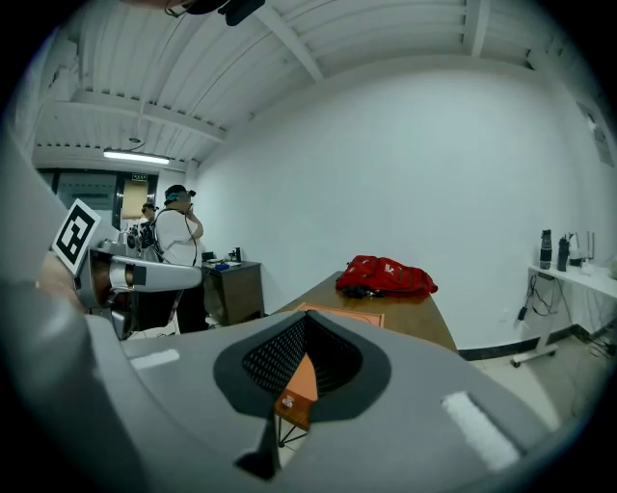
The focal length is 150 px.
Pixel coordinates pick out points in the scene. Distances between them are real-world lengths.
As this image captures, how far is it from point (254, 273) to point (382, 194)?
1376 mm

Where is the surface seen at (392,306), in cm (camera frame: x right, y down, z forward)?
(32.7, 25.3, 50.1)

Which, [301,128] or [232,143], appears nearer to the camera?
[301,128]

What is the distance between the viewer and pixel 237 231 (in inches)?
66.97

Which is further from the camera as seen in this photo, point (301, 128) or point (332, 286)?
point (301, 128)

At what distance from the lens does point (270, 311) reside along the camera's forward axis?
1512 mm

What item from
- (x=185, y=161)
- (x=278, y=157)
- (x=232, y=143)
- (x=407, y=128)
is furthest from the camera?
(x=185, y=161)

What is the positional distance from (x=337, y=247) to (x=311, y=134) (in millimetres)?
1024

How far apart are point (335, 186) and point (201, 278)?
1080mm

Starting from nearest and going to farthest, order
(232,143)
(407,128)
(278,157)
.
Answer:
1. (407,128)
2. (278,157)
3. (232,143)

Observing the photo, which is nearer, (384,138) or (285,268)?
(384,138)

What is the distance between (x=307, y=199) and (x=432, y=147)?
101.1cm

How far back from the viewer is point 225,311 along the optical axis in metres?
1.209

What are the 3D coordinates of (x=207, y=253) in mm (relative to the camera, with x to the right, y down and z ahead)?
(-1518, 167, 1915)

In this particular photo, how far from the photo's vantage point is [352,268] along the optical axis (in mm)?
775

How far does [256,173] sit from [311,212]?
847 mm

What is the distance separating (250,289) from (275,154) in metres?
1.415

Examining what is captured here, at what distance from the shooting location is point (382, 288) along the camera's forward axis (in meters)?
0.607

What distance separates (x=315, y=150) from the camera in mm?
1116

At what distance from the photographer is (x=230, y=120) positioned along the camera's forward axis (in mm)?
1628

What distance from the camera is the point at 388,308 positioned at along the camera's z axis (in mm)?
491

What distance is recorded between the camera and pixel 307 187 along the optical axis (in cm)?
118.5

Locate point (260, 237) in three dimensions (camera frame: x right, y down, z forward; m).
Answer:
(-0.515, -0.056, 1.494)
